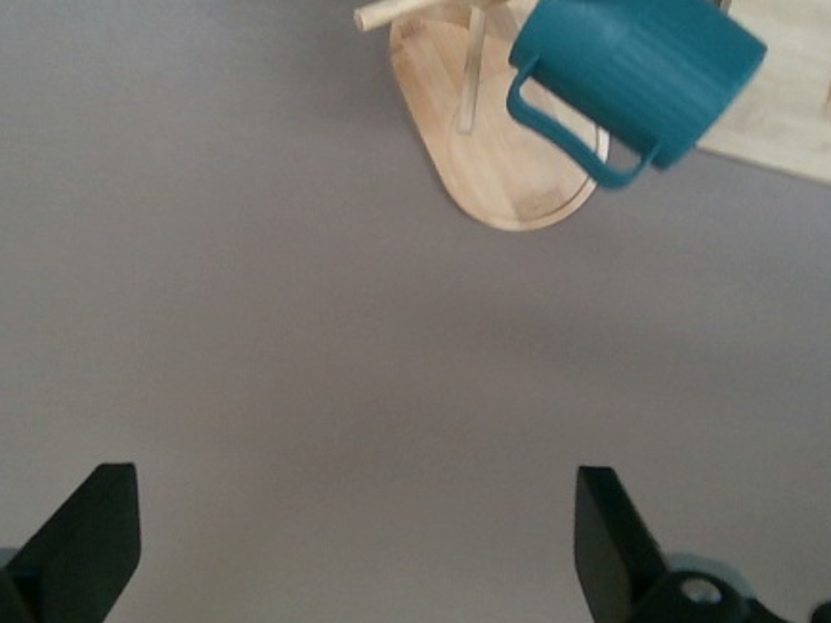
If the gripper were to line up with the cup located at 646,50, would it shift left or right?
right

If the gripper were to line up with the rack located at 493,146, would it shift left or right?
right

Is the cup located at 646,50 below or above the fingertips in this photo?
above

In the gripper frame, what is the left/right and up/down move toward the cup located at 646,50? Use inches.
right: 4.6 inches, up: 5.0 inches

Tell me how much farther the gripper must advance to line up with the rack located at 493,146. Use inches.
16.8 inches

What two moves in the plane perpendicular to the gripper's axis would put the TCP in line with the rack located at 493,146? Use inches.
right: 3.2 inches, up: 3.6 inches

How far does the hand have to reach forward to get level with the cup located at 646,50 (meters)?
0.173 meters

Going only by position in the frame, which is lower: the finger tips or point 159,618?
point 159,618

